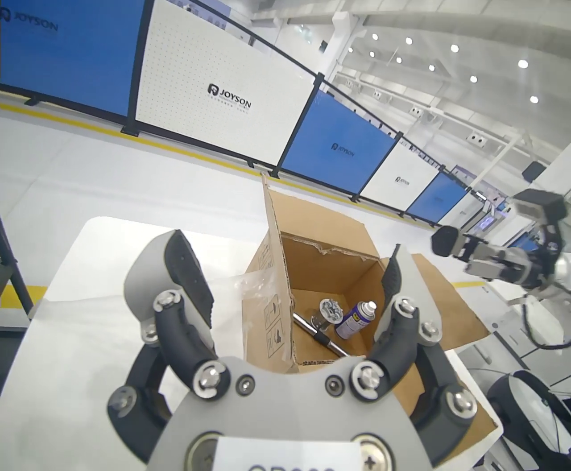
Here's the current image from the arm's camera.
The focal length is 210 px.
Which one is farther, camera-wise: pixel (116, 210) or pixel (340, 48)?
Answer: pixel (340, 48)
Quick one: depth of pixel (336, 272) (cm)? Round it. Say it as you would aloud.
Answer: fifty-three centimetres
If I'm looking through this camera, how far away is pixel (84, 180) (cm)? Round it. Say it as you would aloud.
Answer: one hundred twenty-three centimetres
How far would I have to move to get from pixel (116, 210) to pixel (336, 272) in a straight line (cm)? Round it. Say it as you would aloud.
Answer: one hundred thirty-three centimetres
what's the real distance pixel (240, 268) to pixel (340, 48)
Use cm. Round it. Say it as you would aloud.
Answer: eight hundred ninety centimetres
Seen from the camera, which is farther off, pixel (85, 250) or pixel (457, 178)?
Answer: pixel (457, 178)
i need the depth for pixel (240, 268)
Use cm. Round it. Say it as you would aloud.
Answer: fifty-one centimetres
